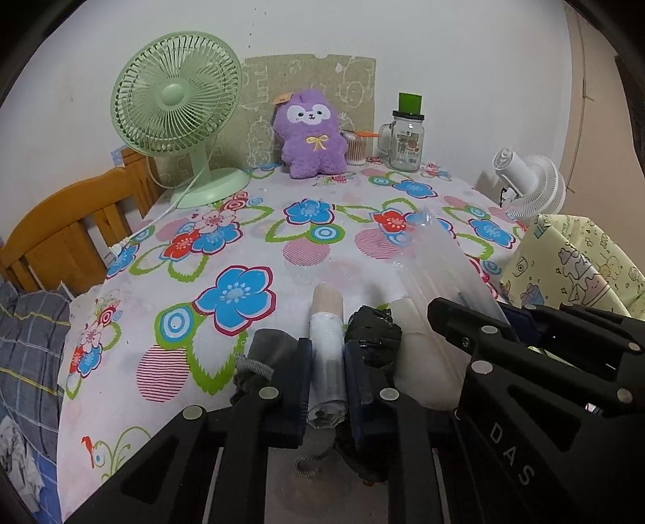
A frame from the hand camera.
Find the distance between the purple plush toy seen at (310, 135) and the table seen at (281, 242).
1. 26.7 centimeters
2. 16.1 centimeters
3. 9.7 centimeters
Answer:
1.
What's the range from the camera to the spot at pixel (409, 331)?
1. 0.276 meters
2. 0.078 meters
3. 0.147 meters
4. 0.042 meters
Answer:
3.
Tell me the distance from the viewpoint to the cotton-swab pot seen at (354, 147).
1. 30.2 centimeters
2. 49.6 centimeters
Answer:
2.
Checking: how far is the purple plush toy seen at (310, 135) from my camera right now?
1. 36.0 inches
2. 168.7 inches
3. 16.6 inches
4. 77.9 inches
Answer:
3.
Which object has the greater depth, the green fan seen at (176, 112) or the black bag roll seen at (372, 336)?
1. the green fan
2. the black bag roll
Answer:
1.
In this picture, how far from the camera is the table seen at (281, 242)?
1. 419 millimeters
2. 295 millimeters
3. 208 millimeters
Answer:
2.
